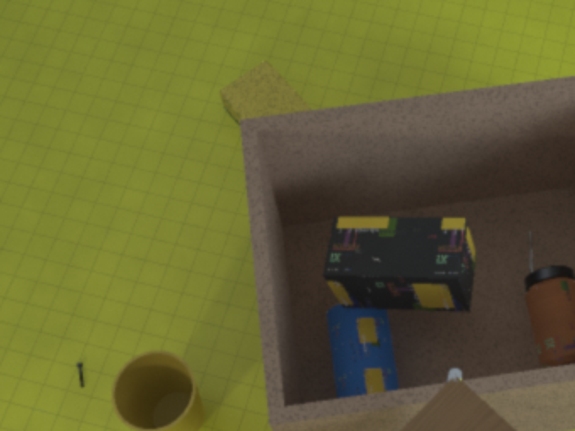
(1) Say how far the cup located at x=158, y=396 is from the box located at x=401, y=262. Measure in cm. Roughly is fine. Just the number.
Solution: 31
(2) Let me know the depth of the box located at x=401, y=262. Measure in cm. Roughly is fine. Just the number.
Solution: 87
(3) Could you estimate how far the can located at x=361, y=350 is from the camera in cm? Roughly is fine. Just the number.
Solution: 93
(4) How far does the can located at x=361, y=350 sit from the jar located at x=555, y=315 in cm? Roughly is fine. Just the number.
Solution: 21
